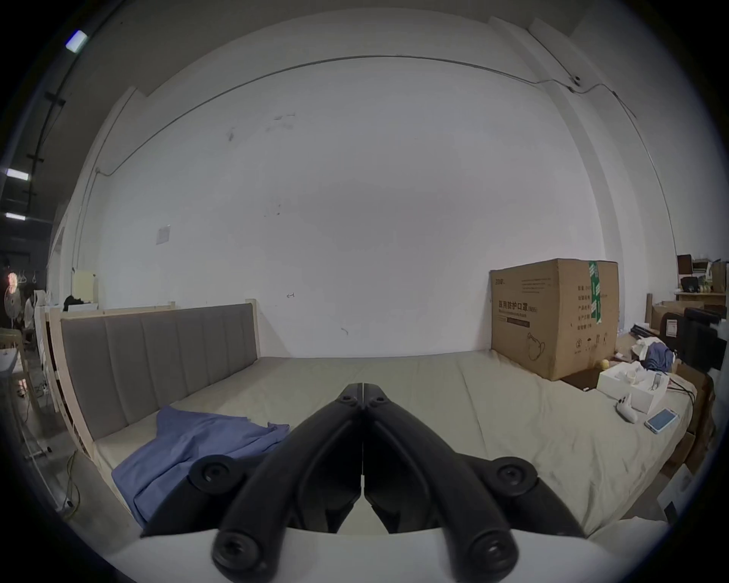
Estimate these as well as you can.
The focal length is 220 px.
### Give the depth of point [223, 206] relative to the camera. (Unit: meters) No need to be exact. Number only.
1.33

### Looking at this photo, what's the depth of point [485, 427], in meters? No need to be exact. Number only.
0.46

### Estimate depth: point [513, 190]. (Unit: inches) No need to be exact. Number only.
47

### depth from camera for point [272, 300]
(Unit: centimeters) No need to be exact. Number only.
131

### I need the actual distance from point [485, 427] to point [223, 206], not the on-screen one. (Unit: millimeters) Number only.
1955

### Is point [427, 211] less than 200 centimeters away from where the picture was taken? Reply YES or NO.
YES

